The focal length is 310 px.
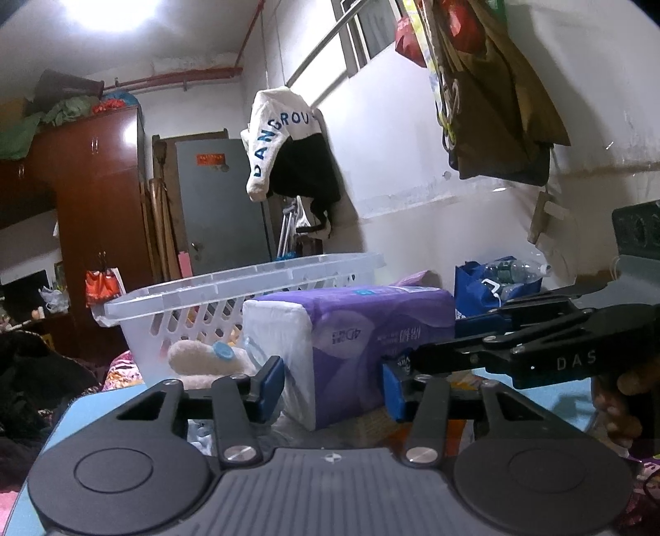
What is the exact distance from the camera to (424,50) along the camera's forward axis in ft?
1.598

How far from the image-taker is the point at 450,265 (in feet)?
3.141

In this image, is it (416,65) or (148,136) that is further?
(148,136)

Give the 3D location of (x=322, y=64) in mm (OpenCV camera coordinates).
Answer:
(-38, -1206, 1291)

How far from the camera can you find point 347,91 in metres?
1.199

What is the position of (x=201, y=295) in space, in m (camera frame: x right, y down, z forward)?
(-0.102, 0.001, 0.231)

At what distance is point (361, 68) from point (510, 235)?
100.7 centimetres

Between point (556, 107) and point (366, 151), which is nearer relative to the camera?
point (556, 107)

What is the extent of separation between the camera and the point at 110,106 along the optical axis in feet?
5.542

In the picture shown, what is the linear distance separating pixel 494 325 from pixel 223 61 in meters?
3.545

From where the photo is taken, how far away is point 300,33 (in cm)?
139.0

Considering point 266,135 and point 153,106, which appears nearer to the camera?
point 266,135

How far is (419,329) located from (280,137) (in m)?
1.288

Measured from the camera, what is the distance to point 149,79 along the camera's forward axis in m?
2.104

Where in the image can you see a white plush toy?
(198,359)

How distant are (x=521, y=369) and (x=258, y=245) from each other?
9.213 feet

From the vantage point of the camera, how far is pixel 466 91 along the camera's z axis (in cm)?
47.3

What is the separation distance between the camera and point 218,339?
25.6cm
